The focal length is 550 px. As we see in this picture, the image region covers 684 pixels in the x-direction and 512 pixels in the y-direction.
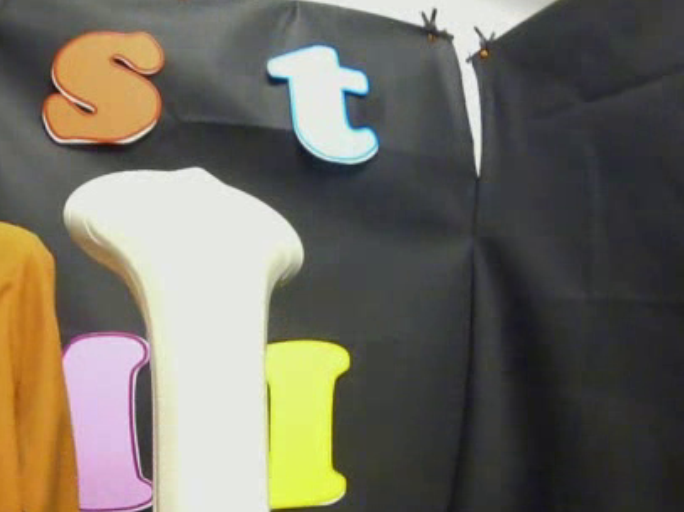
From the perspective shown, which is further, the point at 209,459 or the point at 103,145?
the point at 103,145

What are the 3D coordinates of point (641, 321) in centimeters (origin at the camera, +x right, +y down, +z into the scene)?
(46.7, 8.8, 75.7)

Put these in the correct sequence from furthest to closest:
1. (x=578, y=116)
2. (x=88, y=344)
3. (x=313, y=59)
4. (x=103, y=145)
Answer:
(x=313, y=59)
(x=578, y=116)
(x=103, y=145)
(x=88, y=344)

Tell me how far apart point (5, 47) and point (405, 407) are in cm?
102.7

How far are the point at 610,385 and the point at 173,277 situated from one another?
2.725 ft

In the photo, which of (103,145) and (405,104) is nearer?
(103,145)

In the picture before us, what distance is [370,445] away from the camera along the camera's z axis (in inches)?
35.89

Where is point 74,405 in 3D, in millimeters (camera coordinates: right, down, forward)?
(-390, 246, 710)

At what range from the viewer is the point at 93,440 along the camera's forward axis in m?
0.71

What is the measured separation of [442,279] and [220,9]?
729mm

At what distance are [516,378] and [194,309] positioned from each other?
0.95 meters

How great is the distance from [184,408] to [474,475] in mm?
997

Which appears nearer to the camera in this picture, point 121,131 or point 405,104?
point 121,131

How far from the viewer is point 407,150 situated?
1.05 m

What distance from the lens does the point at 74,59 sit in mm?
815

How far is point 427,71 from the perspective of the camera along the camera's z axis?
1.13 metres

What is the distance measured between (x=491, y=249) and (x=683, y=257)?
0.42m

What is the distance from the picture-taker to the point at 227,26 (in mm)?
954

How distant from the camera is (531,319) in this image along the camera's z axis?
95.5 centimetres

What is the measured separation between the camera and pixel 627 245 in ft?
2.62

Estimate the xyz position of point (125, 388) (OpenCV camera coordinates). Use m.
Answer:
(-0.320, 0.223, 0.748)

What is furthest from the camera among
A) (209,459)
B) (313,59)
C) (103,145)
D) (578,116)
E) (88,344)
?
(313,59)

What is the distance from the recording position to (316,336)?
90.2cm
